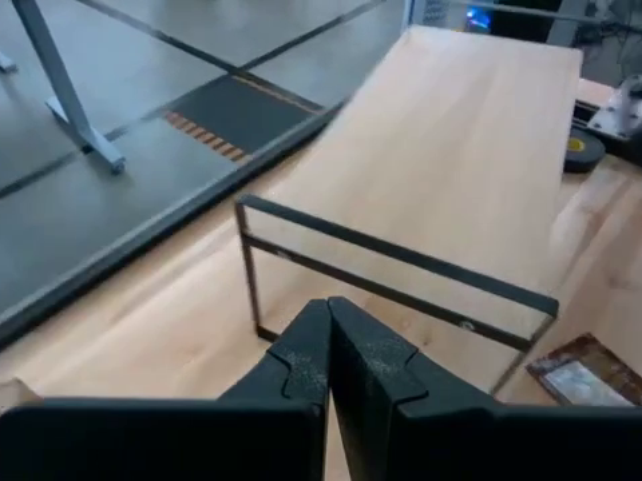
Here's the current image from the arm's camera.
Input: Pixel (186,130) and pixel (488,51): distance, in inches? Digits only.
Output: 69.9
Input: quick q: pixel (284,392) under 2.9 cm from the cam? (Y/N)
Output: N
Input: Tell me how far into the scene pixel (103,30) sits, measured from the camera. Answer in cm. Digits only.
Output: 285.6
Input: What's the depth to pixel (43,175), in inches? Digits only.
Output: 71.3
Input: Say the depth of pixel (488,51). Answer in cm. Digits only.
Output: 51.0
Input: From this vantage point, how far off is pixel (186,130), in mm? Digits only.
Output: 2043
